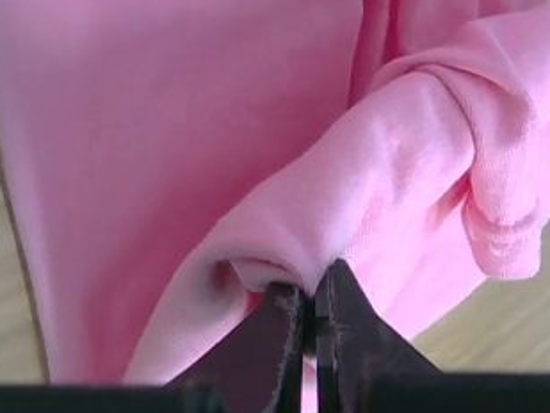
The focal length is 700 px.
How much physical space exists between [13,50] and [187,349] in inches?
3.12

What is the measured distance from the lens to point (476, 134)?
173 mm

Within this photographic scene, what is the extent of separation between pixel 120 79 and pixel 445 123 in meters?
0.08

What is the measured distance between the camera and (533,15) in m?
0.20

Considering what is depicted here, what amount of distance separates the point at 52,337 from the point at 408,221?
10.6 centimetres

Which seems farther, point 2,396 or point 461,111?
point 461,111

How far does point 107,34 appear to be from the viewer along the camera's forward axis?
17.5cm

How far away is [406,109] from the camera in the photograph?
0.17 metres

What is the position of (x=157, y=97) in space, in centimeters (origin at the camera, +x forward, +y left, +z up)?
(19.1, 3.1, 3.0)

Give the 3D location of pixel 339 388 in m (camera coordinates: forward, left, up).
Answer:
(0.080, -0.007, -0.021)

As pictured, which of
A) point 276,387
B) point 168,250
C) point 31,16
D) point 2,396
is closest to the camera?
point 2,396

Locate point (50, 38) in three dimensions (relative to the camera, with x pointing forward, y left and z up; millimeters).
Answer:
(167, 52, 40)

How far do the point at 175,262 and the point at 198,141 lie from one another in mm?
39

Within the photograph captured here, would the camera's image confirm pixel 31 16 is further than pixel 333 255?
Yes

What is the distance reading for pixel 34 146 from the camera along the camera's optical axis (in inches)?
6.97

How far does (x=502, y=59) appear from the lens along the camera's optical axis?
17.7 centimetres

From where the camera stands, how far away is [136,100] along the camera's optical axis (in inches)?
7.39

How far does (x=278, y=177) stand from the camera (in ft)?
0.50

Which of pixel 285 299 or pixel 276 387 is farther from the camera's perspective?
pixel 285 299

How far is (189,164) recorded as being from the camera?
206 mm

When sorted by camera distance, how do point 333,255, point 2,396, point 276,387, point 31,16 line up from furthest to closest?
point 31,16, point 333,255, point 276,387, point 2,396
